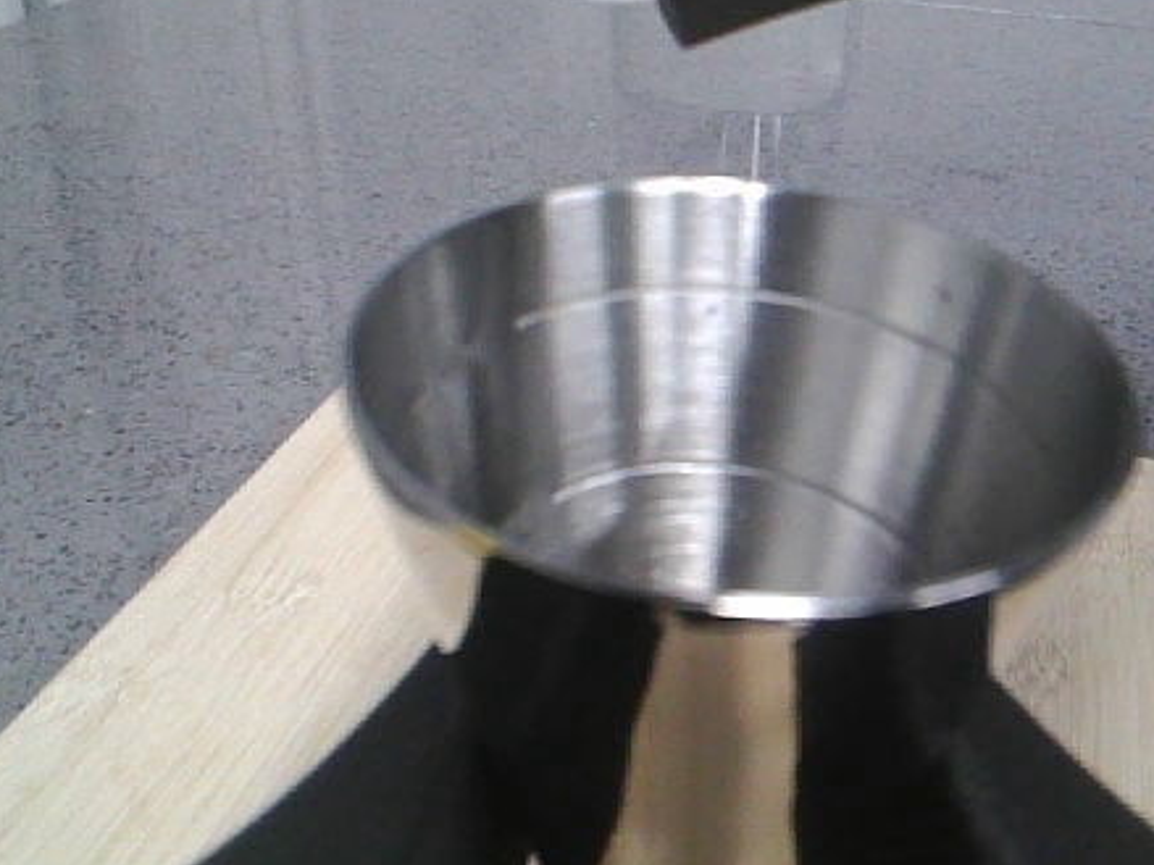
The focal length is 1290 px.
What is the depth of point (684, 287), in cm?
9.6
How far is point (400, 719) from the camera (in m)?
0.086
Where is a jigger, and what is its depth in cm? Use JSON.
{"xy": [734, 437], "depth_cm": 10.0}
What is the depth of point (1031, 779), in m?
0.081
